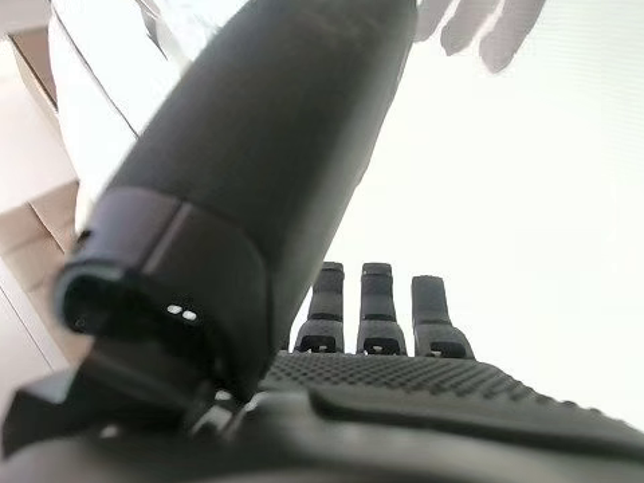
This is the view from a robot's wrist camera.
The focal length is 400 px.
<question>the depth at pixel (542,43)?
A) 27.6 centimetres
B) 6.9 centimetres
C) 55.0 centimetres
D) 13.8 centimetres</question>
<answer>A</answer>
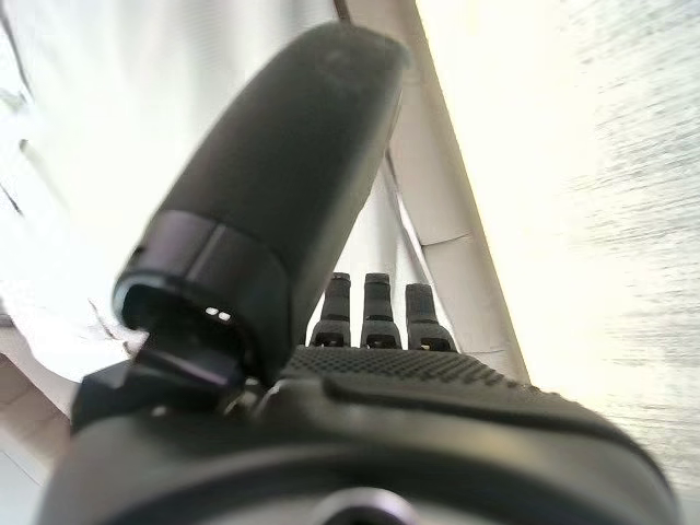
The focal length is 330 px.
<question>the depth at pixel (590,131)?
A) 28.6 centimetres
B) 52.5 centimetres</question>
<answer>B</answer>
